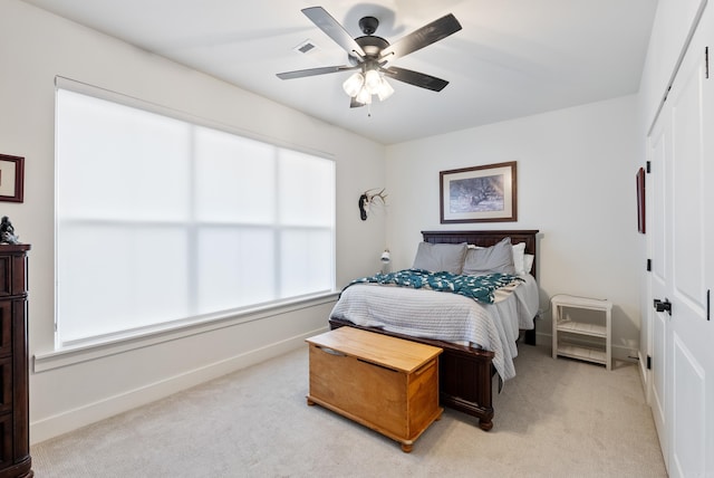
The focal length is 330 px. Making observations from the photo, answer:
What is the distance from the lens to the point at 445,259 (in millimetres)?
3758

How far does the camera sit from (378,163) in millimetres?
4887

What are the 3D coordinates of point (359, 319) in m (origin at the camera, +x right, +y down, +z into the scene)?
(0.02, 0.66, 2.74)

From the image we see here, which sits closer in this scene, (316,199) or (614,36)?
(614,36)

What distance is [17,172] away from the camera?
1.93m

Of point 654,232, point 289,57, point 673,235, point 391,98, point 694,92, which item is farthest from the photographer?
point 391,98

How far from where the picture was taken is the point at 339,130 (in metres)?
4.18

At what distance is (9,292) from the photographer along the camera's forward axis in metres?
1.55

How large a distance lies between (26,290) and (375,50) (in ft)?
7.41

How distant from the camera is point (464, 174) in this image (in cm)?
429

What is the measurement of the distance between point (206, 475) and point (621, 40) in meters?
3.72

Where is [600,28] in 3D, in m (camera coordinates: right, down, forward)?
(1.60, -1.38, 2.20)

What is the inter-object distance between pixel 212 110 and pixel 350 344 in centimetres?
227

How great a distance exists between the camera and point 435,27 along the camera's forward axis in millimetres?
1672

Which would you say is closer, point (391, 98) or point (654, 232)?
point (654, 232)

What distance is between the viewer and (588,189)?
3.49 m

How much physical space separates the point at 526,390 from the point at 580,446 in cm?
69

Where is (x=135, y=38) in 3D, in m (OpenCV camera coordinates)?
(-1.53, -1.38, 2.31)

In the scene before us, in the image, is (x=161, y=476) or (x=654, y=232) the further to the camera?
(x=654, y=232)

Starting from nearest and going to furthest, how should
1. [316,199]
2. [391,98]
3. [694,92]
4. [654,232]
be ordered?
[694,92], [654,232], [391,98], [316,199]

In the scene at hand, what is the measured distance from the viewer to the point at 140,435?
205 cm

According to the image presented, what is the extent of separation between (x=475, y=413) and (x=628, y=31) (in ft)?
8.86

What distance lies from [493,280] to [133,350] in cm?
291
